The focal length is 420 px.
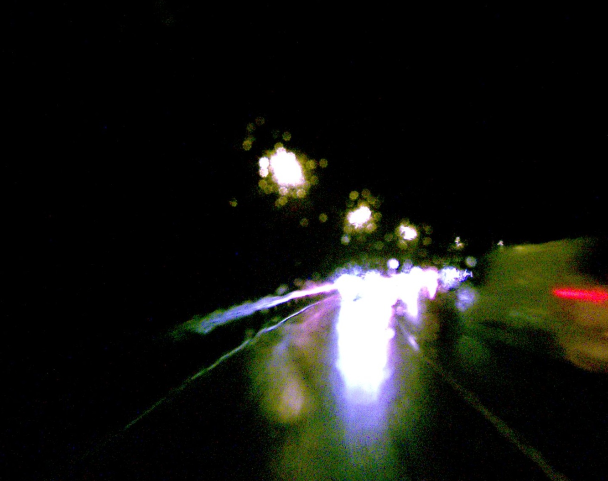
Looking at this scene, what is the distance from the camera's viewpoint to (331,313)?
56.5 feet

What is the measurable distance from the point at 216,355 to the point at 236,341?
1.81 meters

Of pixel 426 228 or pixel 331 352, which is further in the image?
pixel 331 352

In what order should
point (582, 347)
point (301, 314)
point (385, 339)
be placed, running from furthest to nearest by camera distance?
1. point (301, 314)
2. point (385, 339)
3. point (582, 347)

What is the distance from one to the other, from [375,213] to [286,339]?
9.42 m

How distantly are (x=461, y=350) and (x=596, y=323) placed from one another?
4.49m

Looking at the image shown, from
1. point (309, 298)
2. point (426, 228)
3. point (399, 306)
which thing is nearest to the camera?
point (426, 228)

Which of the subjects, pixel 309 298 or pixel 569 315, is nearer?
pixel 569 315

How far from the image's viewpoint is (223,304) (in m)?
25.1

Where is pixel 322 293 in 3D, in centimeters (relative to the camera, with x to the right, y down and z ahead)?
(130, 373, 2911)

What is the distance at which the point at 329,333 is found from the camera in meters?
11.6

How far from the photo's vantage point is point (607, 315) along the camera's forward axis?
4079 millimetres

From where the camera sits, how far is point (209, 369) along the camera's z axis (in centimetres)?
741

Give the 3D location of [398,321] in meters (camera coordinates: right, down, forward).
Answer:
(3.20, 2.75, 13.76)

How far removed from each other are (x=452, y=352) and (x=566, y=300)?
12.6 ft

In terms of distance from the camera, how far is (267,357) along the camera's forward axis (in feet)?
27.8

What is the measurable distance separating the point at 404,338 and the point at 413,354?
6.74 feet

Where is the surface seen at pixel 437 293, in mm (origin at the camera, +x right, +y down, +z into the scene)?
(9092, 3605, 27784)

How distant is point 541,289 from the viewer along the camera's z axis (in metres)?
5.44

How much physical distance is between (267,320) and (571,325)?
1137 cm

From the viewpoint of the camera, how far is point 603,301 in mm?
4152

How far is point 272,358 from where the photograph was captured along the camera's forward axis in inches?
330
